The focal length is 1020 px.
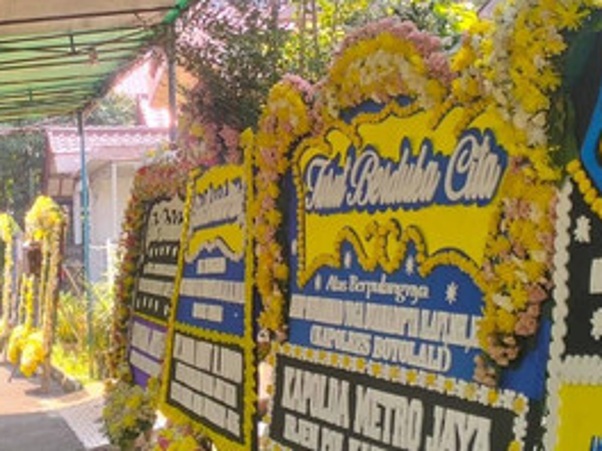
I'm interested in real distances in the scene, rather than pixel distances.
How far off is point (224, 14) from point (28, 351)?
10.1m

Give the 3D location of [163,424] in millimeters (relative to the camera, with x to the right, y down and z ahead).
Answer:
(-924, 1327, 6841)

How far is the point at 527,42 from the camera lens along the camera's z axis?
118 inches

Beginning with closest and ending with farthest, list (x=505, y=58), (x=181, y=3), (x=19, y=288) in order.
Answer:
(x=505, y=58)
(x=181, y=3)
(x=19, y=288)

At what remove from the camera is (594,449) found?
110 inches

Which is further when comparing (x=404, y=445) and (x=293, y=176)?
(x=293, y=176)

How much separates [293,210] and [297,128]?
0.40 meters

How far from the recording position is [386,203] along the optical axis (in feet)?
12.9

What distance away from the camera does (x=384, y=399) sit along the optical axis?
3843mm

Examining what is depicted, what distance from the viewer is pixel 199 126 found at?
6.04 metres

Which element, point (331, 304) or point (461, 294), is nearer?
point (461, 294)

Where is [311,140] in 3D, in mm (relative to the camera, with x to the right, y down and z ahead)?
(42, -387, 4639)

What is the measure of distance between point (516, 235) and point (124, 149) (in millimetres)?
17416

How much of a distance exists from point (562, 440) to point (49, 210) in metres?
12.2

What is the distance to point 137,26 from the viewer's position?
10493 millimetres

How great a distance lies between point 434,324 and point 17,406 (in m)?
10.3

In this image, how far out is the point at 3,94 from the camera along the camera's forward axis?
13.8m

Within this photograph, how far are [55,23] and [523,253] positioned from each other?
25.1 ft

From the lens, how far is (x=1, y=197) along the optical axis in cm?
3009

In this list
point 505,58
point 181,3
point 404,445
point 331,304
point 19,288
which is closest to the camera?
point 505,58

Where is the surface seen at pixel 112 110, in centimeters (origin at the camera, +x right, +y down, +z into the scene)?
(-617, -378, 3296)

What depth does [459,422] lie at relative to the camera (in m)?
3.36
